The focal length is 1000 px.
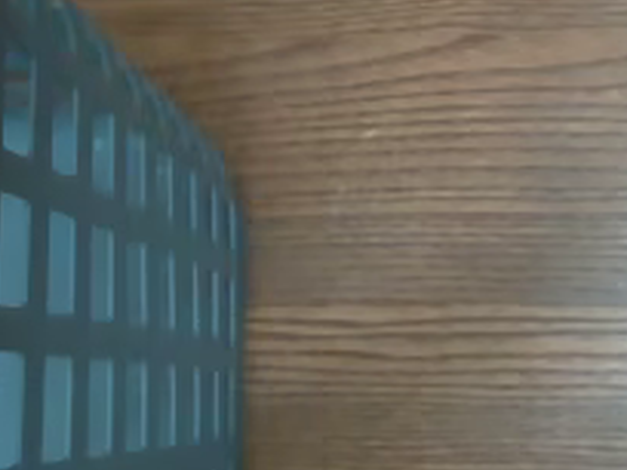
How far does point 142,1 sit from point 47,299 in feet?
0.89

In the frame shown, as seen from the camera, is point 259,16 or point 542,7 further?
point 259,16

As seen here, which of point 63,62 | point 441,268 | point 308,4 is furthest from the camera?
point 308,4

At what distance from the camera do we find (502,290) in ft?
1.39

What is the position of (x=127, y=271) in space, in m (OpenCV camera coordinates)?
(-0.054, 0.011, 0.321)

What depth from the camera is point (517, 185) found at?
430 mm

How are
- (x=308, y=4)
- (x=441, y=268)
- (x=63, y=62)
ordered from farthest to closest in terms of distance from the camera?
(x=308, y=4)
(x=441, y=268)
(x=63, y=62)

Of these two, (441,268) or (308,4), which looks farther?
(308,4)

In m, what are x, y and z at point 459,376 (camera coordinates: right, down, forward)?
(0.063, 0.060, 0.426)

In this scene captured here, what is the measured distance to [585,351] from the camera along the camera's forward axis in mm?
409

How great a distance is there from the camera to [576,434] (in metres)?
0.41

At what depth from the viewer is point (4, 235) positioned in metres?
0.24

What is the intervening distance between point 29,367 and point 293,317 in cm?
21.0

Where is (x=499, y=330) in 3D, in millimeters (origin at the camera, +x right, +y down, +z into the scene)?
(80, 41, 423)

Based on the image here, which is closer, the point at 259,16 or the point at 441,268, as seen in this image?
the point at 441,268

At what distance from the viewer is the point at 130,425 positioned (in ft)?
1.03

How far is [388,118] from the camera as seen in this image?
454 mm

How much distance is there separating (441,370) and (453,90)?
0.12 meters

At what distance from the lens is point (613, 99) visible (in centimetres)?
42.1

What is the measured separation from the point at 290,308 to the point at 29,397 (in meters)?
0.21

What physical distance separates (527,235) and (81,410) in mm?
215

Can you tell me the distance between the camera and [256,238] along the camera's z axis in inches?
18.34

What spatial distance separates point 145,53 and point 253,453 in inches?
7.64
